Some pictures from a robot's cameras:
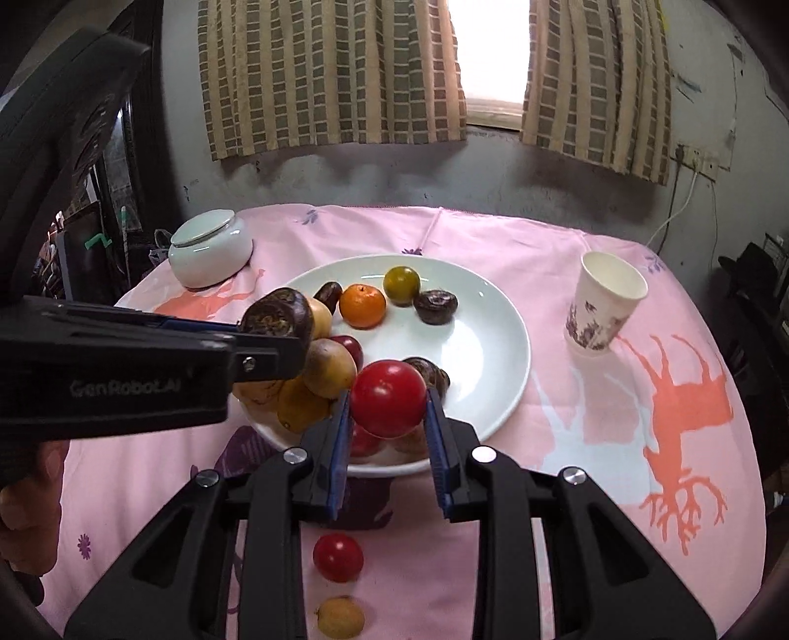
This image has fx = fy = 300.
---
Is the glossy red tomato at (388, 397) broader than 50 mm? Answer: no
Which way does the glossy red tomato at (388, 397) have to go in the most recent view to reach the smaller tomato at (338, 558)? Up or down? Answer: down
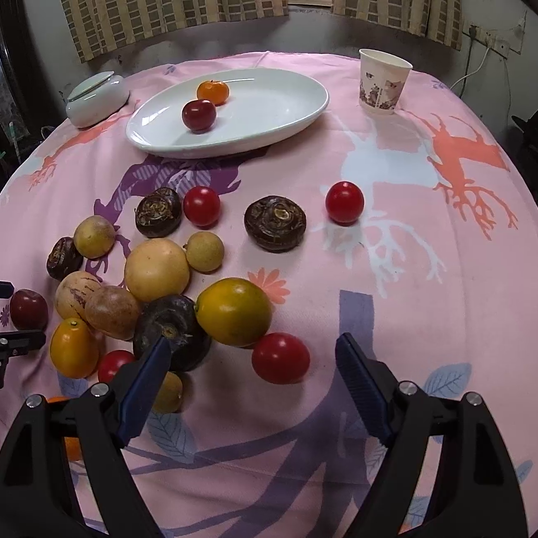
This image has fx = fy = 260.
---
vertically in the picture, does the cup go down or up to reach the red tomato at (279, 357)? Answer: down
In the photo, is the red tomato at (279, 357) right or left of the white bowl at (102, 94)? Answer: right
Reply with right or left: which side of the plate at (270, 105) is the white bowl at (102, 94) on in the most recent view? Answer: left
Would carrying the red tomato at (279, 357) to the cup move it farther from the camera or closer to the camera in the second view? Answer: farther
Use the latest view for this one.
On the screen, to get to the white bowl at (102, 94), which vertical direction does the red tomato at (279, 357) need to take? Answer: up
